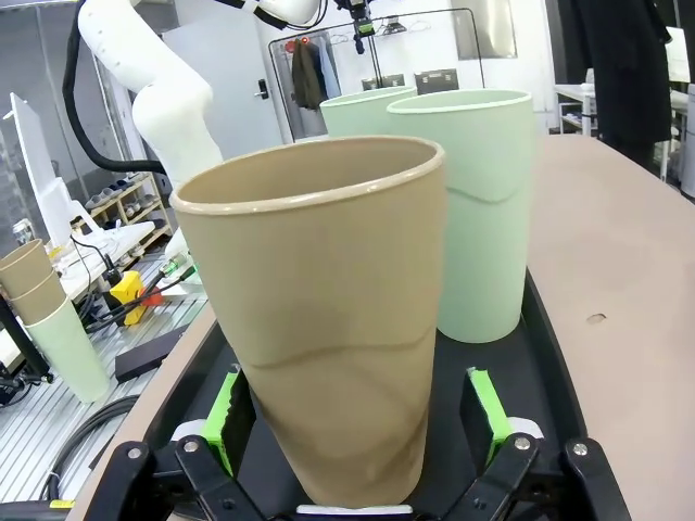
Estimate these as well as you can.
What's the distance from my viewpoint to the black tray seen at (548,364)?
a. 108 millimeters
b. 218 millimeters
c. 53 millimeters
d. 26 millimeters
b.
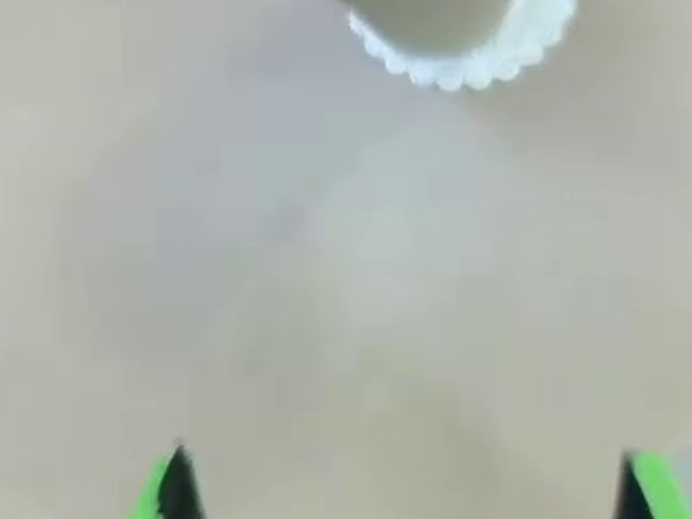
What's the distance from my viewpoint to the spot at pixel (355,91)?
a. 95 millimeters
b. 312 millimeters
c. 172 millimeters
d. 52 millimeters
b.
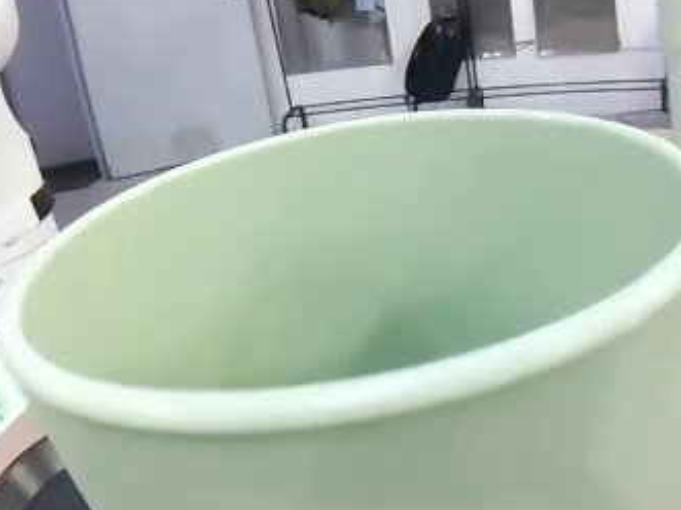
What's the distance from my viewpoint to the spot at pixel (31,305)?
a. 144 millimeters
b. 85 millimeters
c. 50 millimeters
b.
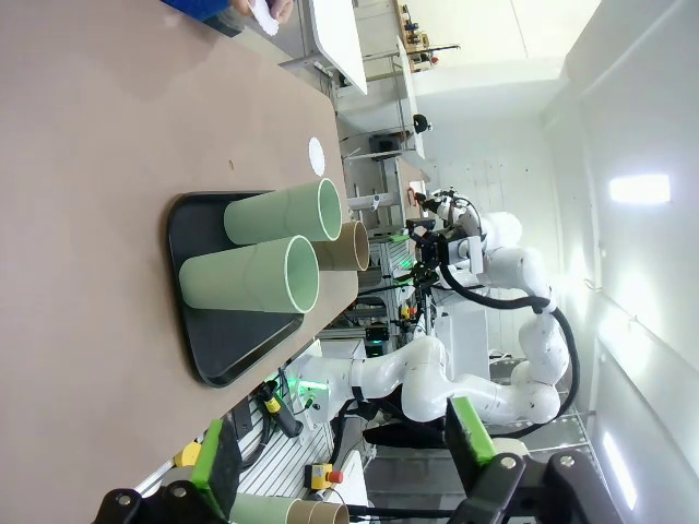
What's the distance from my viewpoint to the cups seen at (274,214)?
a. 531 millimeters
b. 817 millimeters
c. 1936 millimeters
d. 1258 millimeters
a.
